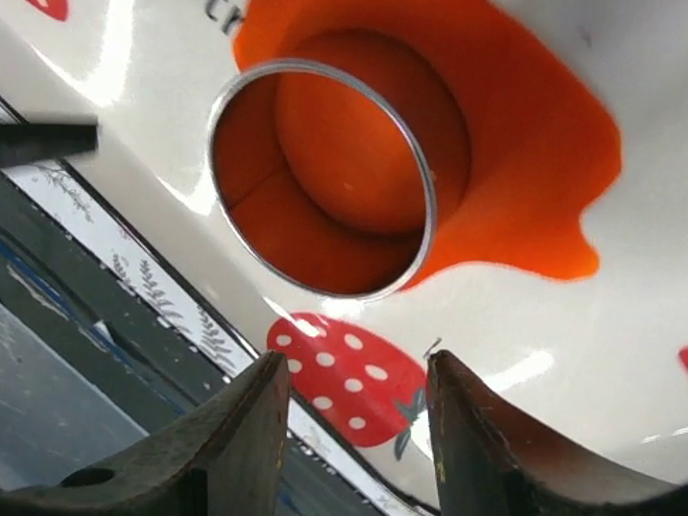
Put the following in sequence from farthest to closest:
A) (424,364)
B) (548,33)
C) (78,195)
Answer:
(78,195), (424,364), (548,33)

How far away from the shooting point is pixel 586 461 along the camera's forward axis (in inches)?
3.06

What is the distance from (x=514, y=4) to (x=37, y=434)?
0.525 m

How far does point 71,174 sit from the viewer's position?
0.281 meters

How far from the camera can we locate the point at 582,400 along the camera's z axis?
0.666 ft

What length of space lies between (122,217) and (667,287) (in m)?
0.222

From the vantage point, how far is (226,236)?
248 mm

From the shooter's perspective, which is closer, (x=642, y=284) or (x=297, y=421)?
(x=642, y=284)

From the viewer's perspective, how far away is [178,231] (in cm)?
26.3

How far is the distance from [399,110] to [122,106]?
13.6cm

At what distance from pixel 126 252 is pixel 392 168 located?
163 mm

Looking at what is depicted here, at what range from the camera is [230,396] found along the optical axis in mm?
109

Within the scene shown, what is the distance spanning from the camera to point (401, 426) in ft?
0.858

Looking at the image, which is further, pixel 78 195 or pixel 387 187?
pixel 78 195

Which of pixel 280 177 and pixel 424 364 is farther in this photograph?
pixel 424 364

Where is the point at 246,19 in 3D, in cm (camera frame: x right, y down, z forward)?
(-2.9, -7.1, 18.5)

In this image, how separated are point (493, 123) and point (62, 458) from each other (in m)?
0.503

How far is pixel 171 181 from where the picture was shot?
24.5cm

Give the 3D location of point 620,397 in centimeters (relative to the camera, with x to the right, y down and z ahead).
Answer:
(9.0, 4.6, 19.5)

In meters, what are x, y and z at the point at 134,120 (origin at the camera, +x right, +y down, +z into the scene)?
(-0.079, -0.052, 0.235)

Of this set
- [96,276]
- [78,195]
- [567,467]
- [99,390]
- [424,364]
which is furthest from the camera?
[99,390]

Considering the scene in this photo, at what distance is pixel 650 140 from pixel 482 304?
0.248 feet

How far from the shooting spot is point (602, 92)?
0.482 ft
